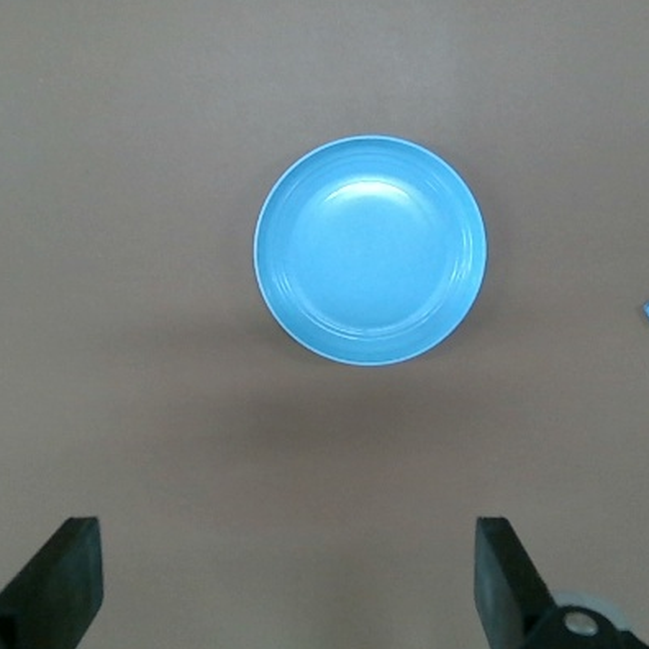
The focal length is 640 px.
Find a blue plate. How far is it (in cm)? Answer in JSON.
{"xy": [371, 251], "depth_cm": 55.8}
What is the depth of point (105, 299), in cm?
57.5
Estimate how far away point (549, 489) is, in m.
0.598
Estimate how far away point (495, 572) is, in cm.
12.9
